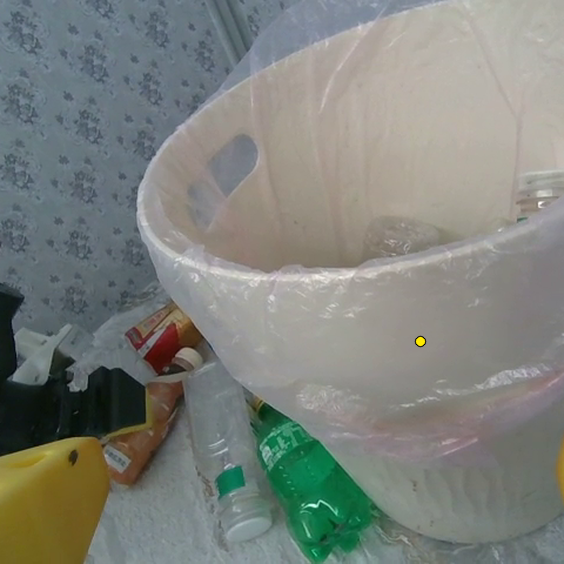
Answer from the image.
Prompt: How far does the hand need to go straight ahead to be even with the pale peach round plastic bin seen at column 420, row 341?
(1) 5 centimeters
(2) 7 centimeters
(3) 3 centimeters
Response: (1)

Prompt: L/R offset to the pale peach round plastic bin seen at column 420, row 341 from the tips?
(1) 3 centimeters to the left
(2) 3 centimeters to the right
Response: (2)

